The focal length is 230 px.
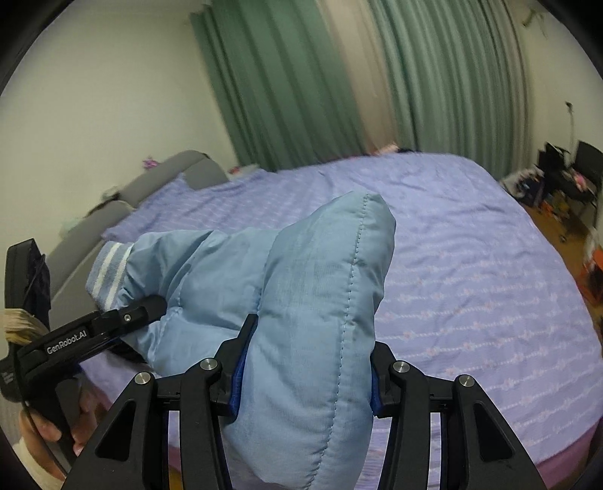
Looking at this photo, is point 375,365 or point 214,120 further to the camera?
point 214,120

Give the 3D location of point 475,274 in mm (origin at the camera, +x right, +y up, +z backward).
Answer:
(437, -42, -486)

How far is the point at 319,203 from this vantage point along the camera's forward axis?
3.096 feet

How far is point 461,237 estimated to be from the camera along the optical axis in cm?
59.4

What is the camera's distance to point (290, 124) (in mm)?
2026

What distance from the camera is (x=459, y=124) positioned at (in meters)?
1.55

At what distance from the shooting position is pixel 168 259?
13.2cm

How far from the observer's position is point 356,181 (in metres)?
1.06

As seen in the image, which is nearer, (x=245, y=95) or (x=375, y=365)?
(x=375, y=365)

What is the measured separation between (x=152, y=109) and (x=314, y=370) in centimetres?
221.4

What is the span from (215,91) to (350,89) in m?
1.41

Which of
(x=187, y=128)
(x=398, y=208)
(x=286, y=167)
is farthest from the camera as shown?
(x=286, y=167)

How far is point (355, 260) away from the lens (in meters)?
0.10

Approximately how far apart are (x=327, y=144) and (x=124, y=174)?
1.83m

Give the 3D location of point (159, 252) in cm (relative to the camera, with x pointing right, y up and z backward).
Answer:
(-9.8, 0.4, -13.3)

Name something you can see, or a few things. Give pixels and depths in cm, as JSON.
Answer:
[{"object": "grey headboard", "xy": [166, 181], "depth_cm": 130.4}, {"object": "purple striped sheet", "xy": [471, 264], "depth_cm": 51.4}, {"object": "pants", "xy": [317, 302], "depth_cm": 9.7}]

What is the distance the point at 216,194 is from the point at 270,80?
56.84 inches

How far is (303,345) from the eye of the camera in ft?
0.29
